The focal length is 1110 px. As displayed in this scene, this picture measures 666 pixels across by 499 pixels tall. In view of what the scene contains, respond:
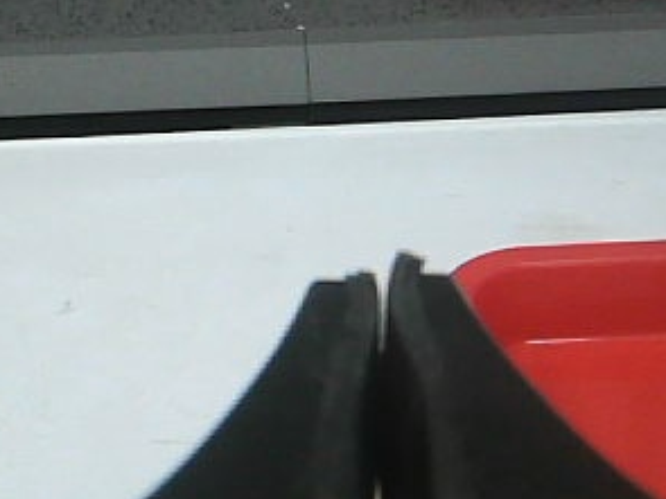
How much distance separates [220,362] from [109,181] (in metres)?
0.17

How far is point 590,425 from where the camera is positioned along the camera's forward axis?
39.8 centimetres

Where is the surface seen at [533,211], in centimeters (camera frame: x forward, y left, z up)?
(53.3, -9.6, 1.8)

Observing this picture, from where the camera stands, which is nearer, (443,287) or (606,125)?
(443,287)

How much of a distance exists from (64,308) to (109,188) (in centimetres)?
10.6

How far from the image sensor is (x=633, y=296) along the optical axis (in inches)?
17.19

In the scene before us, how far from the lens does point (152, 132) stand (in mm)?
634

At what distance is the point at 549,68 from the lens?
0.61 m

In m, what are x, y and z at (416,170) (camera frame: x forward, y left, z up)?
(0.572, -0.043, 0.040)

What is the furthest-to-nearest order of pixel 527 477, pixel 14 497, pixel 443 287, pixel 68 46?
pixel 68 46
pixel 14 497
pixel 443 287
pixel 527 477

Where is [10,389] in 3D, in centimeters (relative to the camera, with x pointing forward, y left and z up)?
(44.3, 12.3, -5.2)

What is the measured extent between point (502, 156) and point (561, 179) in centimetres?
3.8

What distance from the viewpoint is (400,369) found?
0.324ft

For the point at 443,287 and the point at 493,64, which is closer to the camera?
the point at 443,287

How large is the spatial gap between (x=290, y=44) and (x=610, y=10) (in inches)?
6.95

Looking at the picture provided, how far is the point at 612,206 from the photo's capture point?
1.741ft

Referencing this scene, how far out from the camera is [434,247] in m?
0.51

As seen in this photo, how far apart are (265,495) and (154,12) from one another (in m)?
0.55

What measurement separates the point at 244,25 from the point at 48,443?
10.59 inches

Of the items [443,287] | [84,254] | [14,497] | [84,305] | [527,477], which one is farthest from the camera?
[84,254]

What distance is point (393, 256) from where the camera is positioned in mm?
505

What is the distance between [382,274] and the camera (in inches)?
19.41

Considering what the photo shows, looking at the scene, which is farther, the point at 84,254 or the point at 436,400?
the point at 84,254
